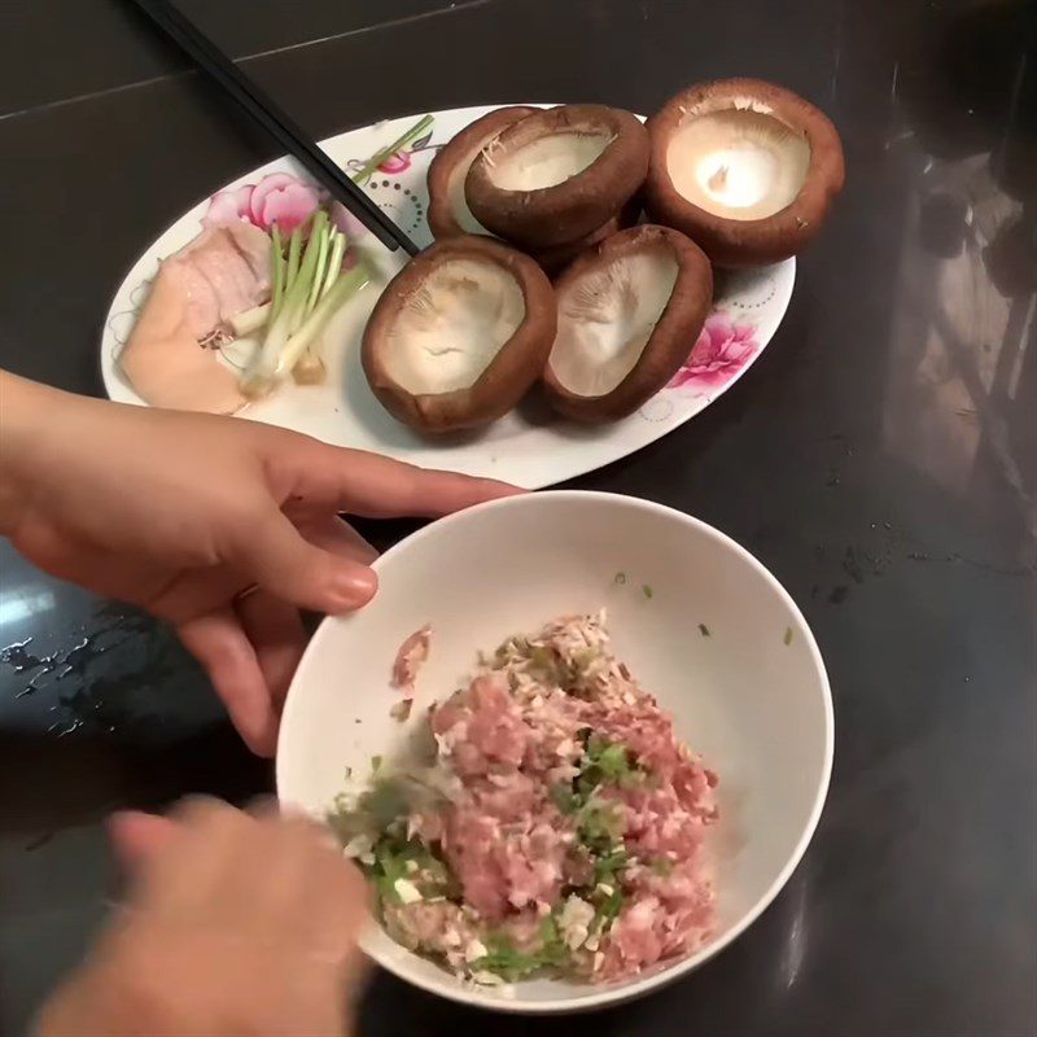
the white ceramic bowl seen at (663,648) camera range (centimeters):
59.8
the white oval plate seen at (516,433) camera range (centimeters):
65.2
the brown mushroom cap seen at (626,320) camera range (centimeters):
65.4
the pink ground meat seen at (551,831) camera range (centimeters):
54.1
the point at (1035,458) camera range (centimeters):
65.2
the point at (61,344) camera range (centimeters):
71.9
